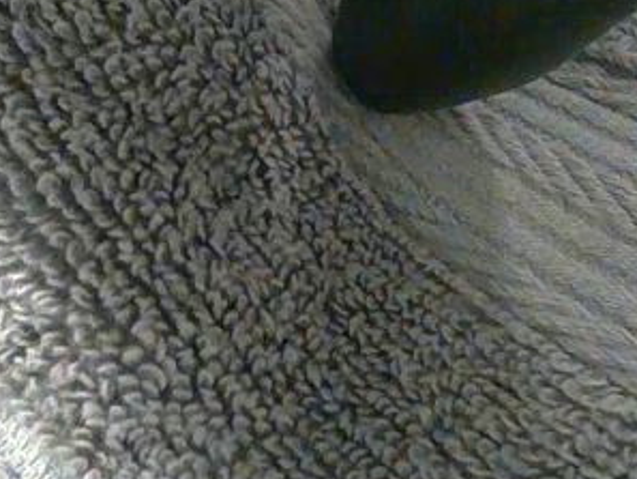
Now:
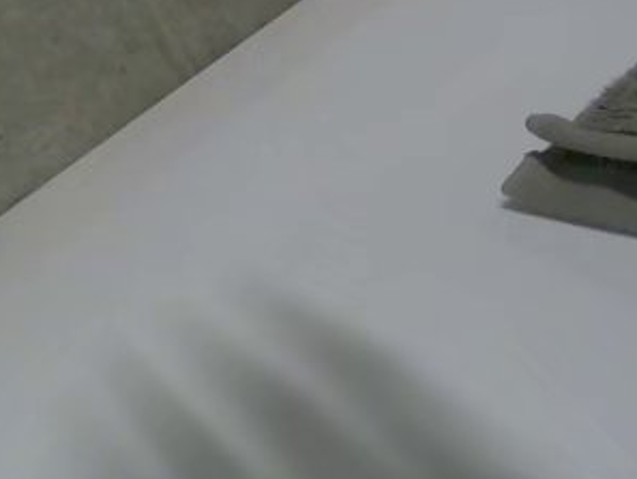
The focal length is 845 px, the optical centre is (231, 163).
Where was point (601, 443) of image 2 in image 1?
out of view
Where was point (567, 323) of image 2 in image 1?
out of view
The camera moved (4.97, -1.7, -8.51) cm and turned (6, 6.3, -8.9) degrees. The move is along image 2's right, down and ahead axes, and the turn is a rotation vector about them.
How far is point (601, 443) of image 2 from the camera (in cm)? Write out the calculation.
Same point in image 1: out of view, so can't triangulate
Estimated depth ≈ 18.0 cm
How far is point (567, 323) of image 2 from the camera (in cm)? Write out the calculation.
Same point in image 1: out of view, so can't triangulate
Estimated depth ≈ 21.6 cm
